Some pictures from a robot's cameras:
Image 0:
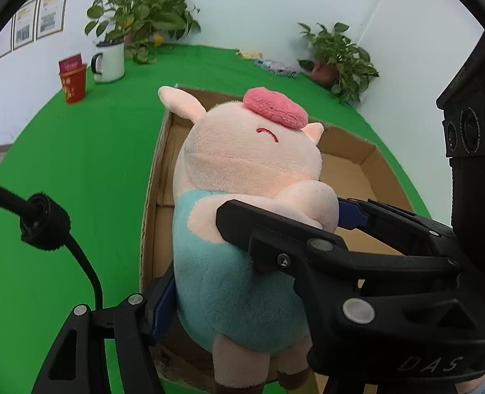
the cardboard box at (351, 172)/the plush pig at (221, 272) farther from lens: the cardboard box
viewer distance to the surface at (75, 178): 8 inches
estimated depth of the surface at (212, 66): 22 inches
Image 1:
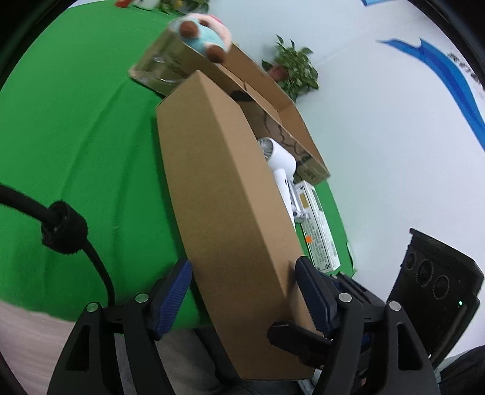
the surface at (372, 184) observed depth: 25 inches
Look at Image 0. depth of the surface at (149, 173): 9 inches
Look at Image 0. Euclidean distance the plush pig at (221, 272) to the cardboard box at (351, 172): 14 inches
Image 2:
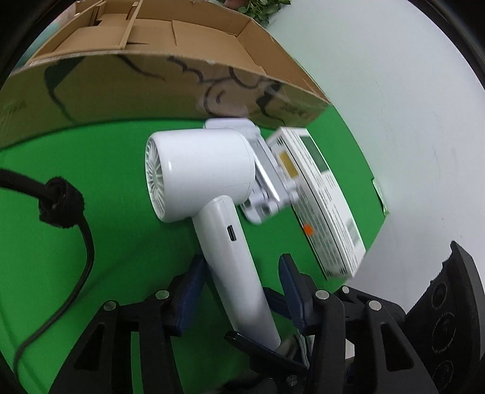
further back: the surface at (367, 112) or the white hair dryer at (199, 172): the surface at (367, 112)
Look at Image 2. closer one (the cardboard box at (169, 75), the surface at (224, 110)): the cardboard box at (169, 75)
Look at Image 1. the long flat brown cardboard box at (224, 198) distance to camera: 4 inches
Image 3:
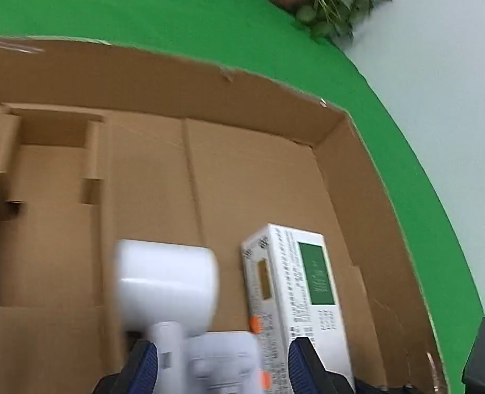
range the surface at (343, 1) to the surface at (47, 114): 30 inches
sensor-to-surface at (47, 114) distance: 9 inches
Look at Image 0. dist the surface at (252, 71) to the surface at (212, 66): 5 inches
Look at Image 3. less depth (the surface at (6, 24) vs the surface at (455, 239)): the surface at (6, 24)
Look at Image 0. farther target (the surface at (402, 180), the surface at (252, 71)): the surface at (252, 71)
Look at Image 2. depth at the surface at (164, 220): 4 inches
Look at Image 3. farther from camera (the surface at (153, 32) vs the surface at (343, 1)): the surface at (343, 1)
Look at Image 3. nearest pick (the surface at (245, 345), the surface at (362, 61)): the surface at (245, 345)
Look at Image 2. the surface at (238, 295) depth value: 4 inches
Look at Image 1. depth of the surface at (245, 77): 18 inches
